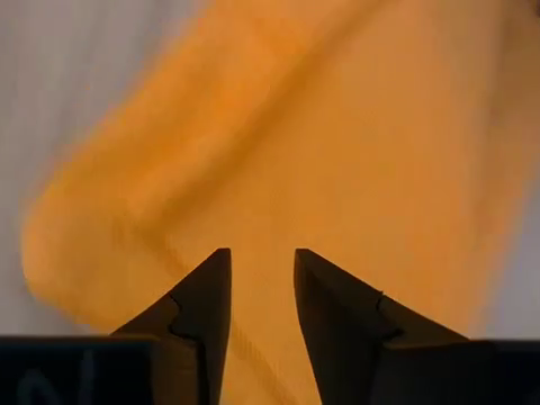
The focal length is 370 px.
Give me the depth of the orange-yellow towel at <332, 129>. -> 171 millimeters
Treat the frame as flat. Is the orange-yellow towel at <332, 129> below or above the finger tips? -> above
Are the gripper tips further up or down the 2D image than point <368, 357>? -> up
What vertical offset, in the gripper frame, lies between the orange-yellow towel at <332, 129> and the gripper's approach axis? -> 31 millimeters up
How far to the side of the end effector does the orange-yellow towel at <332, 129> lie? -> 35 millimeters to the right
